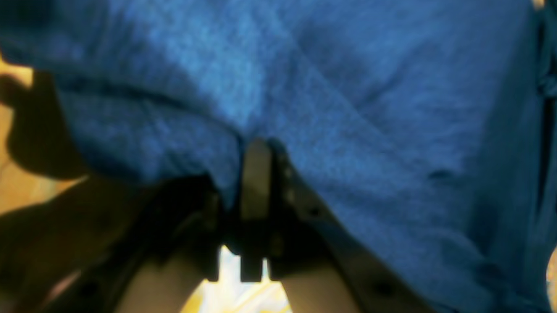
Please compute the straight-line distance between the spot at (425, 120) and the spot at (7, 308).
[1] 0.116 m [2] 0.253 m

[2]

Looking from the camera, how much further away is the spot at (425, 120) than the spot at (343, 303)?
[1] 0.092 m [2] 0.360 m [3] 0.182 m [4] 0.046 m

[3]

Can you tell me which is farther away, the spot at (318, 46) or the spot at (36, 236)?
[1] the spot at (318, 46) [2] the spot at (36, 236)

[1]

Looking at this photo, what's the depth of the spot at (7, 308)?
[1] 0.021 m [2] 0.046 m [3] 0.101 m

[3]

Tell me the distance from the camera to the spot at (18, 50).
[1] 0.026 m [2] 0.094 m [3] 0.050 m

[2]

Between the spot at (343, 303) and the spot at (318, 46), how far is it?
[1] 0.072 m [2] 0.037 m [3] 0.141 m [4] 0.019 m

[3]

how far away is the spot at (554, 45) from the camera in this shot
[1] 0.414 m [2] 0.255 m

[1]

